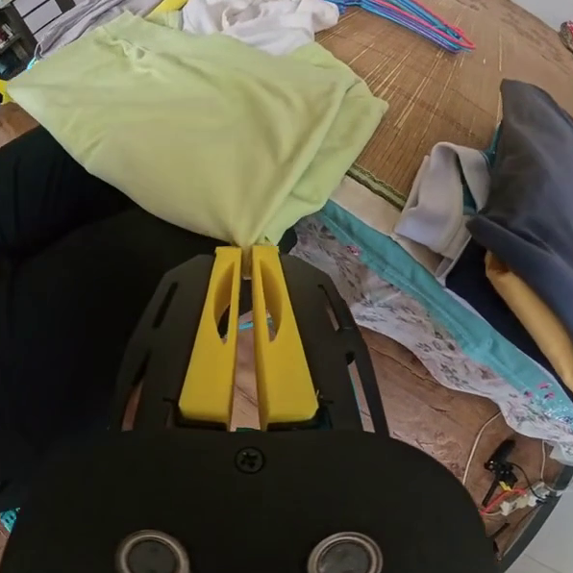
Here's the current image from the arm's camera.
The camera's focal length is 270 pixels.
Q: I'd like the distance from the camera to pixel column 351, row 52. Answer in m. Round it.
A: Roughly 0.39 metres
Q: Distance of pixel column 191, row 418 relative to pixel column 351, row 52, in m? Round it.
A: Roughly 0.61 metres
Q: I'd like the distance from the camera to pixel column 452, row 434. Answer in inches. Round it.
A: Roughly 33 inches
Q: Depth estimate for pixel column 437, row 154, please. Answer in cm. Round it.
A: Roughly 28 centimetres
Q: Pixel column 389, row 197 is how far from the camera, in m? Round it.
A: Roughly 0.31 metres
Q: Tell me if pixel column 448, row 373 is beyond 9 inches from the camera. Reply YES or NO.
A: YES
